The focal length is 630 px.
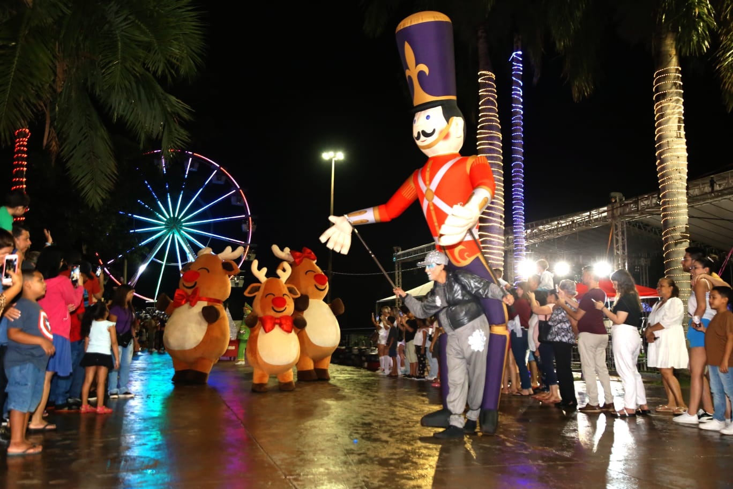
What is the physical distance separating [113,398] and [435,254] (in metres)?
4.55

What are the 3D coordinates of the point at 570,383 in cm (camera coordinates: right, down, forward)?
(218, 149, 671)

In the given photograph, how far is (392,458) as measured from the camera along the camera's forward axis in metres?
4.16

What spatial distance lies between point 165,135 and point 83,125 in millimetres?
952

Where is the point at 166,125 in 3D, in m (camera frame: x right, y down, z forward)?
(-2.38, -1.42, 7.48)

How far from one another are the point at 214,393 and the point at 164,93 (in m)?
3.78

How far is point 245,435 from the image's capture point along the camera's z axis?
4965mm

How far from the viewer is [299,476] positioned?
11.9 feet

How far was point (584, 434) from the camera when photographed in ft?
16.9

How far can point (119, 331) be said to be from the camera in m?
7.59

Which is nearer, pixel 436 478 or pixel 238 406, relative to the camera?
pixel 436 478

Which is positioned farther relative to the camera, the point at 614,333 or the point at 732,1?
the point at 732,1

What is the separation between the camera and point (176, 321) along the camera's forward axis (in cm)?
922

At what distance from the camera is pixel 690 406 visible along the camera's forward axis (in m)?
5.76

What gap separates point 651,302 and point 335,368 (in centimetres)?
1584

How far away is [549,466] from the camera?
12.9ft

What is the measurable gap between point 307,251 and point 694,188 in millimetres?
10299

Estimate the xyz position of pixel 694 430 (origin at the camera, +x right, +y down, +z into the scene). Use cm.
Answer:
(282, 160, 539)

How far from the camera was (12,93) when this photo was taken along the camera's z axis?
5938 millimetres

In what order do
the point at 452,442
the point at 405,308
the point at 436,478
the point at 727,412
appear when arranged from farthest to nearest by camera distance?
the point at 405,308, the point at 727,412, the point at 452,442, the point at 436,478

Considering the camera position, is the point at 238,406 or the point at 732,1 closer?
the point at 238,406

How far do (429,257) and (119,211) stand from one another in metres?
11.5

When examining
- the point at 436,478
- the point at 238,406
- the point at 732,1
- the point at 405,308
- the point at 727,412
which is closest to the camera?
the point at 436,478
